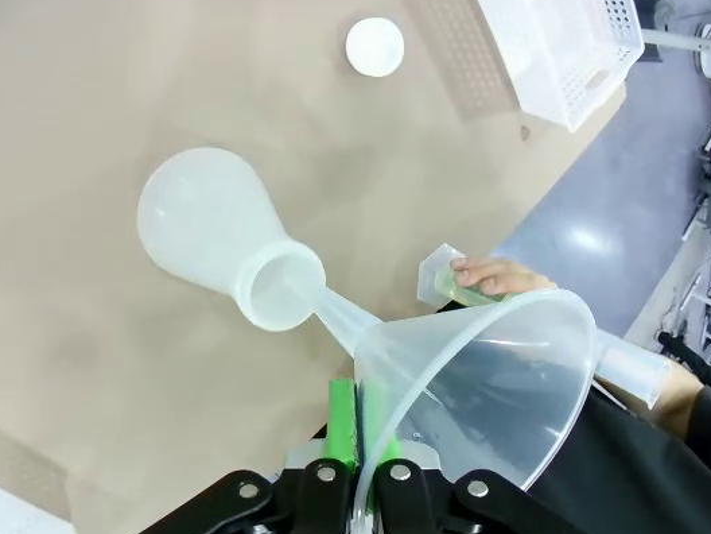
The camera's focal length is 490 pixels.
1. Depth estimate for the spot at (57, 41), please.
Depth: 27.2 cm.
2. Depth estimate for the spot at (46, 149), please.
Depth: 29.3 cm.
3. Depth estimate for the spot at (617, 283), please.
Depth: 270.1 cm.
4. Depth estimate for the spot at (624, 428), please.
Depth: 42.0 cm.
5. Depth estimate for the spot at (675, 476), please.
Depth: 36.2 cm.
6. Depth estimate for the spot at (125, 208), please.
Depth: 34.0 cm.
